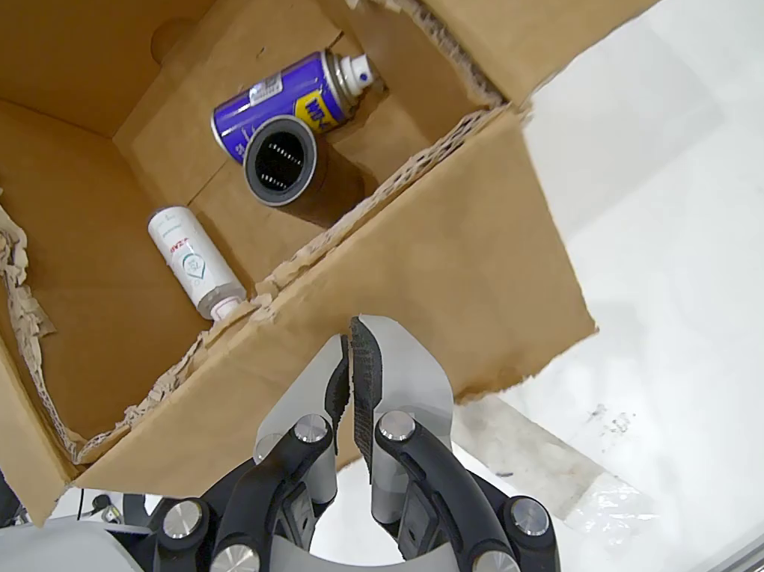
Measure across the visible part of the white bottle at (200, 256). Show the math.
Physical size ≈ 3.6 cm
Edge pixels: (174, 275), (215, 247)
Size in the image = sqrt((215 - 174)^2 + (275 - 247)^2) = 50 px
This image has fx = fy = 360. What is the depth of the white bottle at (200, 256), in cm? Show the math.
Depth = focal length * physical size / size in the image = 360 * 3.6 / 50 = 25.9 cm
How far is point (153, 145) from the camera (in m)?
0.295
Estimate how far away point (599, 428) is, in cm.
22.6
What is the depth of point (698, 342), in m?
0.204
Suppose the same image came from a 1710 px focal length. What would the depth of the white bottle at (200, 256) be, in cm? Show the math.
Depth = focal length * physical size / size in the image = 1710 * 3.6 / 50 = 123.1 cm
